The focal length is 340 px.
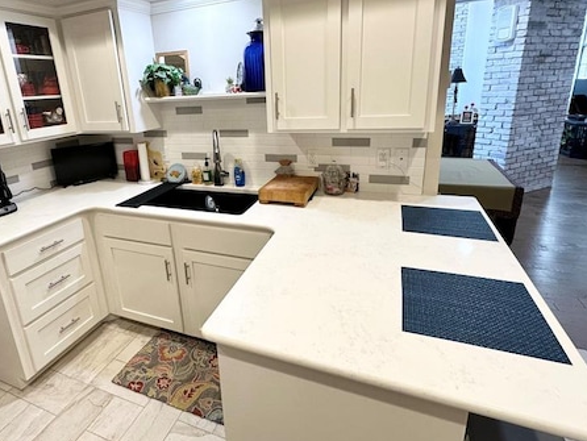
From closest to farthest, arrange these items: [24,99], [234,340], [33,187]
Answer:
[234,340]
[24,99]
[33,187]

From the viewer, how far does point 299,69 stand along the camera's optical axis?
172 cm

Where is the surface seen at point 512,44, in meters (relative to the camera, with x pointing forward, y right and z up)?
(4.56, 2.71, 2.26)

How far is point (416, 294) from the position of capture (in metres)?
1.23

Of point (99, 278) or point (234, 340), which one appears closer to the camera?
point (234, 340)

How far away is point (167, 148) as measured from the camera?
246cm

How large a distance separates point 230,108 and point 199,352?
1.60 m

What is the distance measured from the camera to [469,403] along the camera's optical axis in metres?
0.88

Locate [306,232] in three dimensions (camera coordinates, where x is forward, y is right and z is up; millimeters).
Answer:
(1647, 43, -47)

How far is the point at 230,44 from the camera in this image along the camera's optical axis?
212 cm

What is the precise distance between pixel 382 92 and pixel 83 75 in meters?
1.95

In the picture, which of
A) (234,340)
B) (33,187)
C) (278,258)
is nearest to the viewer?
(234,340)

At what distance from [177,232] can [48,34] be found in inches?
63.5

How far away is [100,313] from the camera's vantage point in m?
2.27

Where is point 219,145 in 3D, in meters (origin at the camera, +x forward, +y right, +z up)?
(2.32, -0.54, 0.53)

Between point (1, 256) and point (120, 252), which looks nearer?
point (1, 256)

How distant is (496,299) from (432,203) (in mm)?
879

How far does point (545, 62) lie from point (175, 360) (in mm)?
5434

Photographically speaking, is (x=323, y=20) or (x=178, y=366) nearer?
(x=323, y=20)

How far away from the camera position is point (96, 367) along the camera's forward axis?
6.71 feet

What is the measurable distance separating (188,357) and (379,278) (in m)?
1.44

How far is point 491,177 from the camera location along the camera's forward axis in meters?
3.33

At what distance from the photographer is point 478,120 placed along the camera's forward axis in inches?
212
